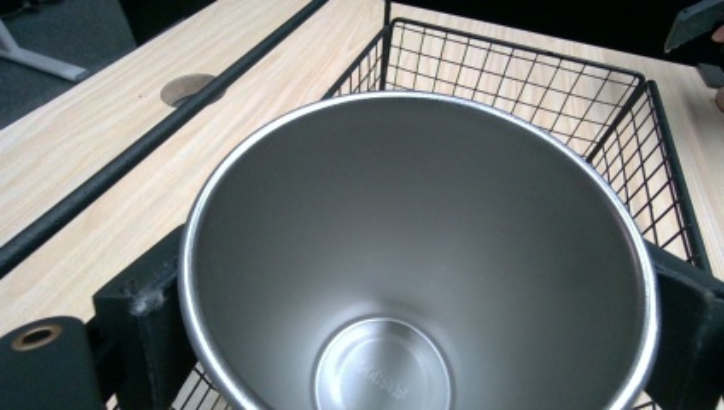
Looking through the camera, the surface at [704, 81] is about 360 millimetres away.
For the surface at [706, 134] versus the surface at [397, 240], the deeper object is the surface at [706, 134].
The real-world distance between the surface at [704, 81] and the cup at [417, 257] is approximately 449 millimetres.
The camera sees the cup at [417, 257] at a depth of 77 millimetres.
From the viewpoint of this photo, the surface at [41, 81] is 1349 millimetres away.
The surface at [552, 366] lies at roughly 56 millimetres from the camera.
